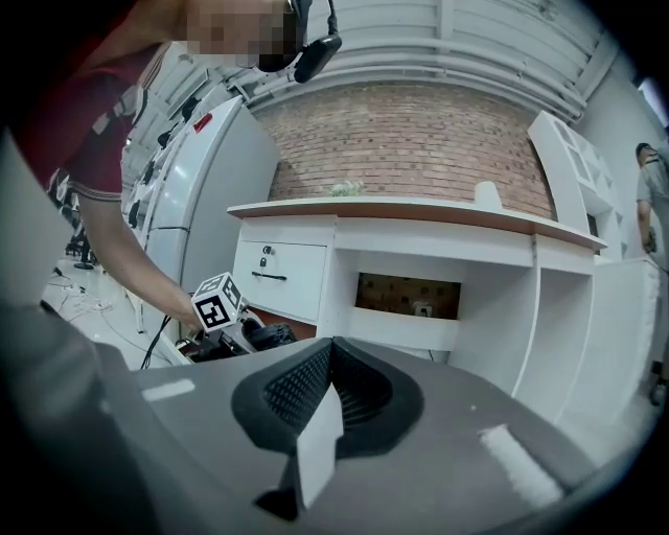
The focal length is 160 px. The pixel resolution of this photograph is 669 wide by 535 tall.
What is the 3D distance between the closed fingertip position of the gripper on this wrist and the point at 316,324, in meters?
0.27

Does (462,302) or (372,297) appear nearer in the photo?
(462,302)

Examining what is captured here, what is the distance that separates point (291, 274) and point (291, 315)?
0.10 meters

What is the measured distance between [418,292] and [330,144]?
1208 millimetres

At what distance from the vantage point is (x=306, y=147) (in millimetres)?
1114

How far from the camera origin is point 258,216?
0.45 metres

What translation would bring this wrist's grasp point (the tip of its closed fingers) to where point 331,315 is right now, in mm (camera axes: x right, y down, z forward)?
(-3, 89, 314)

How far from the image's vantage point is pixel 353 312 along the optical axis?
2.462ft

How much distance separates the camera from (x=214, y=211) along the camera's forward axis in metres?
0.68

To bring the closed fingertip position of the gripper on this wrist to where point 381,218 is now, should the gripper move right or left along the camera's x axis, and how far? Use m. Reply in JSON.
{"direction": "right", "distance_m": 0.113}

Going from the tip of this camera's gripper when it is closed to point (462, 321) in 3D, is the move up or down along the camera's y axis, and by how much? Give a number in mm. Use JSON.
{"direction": "down", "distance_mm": 208}

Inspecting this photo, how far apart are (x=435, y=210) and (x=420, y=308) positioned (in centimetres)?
68.0

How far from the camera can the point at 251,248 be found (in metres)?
0.44

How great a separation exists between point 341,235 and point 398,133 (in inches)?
44.31

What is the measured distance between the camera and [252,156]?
0.83 metres

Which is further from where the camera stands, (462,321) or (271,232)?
(462,321)

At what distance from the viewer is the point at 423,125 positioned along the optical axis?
34.17 inches

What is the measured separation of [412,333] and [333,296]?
50.4 cm

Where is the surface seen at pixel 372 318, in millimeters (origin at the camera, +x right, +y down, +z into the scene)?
(178, 264, 725)

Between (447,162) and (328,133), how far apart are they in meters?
0.93

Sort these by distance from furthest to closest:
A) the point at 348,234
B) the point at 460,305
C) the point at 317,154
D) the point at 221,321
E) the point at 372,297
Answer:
the point at 317,154 > the point at 372,297 > the point at 460,305 > the point at 348,234 > the point at 221,321

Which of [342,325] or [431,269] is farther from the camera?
[431,269]

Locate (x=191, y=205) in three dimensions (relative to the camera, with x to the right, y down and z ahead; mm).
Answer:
(-652, -263, 547)

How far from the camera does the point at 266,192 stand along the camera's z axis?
3.422ft

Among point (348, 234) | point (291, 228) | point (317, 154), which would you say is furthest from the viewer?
point (317, 154)

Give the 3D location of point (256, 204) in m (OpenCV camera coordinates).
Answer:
(-0.208, -0.156, 0.379)

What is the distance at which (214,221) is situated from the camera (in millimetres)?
685
